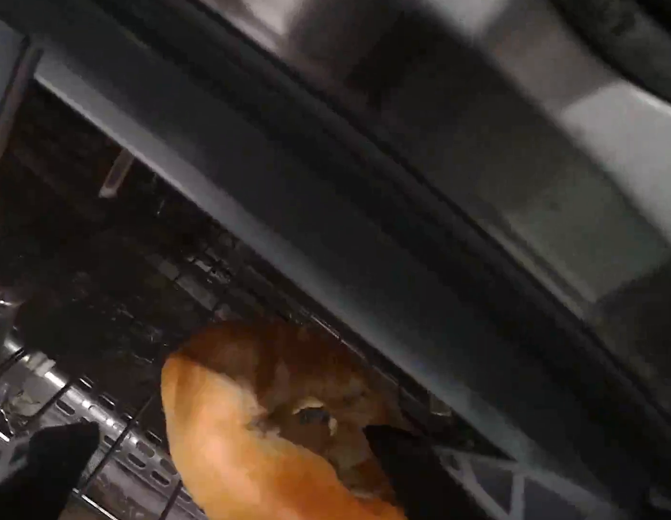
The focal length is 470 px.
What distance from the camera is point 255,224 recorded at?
78mm

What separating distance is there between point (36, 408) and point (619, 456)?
0.723 feet

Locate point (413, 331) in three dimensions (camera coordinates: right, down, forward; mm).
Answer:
(14, 12, 82)

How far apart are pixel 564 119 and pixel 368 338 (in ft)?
0.156

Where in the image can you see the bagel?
(267, 453)

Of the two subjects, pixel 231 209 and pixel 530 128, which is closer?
pixel 530 128

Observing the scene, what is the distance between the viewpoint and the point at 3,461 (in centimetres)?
7.2

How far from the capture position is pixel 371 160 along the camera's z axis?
0.065 metres

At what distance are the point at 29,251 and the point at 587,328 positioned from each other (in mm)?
137

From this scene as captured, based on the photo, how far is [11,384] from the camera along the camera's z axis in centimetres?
17.9

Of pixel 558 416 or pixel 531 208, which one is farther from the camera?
pixel 558 416

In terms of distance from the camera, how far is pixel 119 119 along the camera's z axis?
0.074 meters

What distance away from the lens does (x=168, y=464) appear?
0.202 metres

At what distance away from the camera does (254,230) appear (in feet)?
0.259

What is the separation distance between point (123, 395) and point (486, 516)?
0.629 ft

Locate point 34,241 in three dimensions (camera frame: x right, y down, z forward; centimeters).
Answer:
(-8.7, -0.7, 12.2)

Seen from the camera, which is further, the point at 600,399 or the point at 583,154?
the point at 600,399

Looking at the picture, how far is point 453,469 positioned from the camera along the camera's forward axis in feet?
0.284
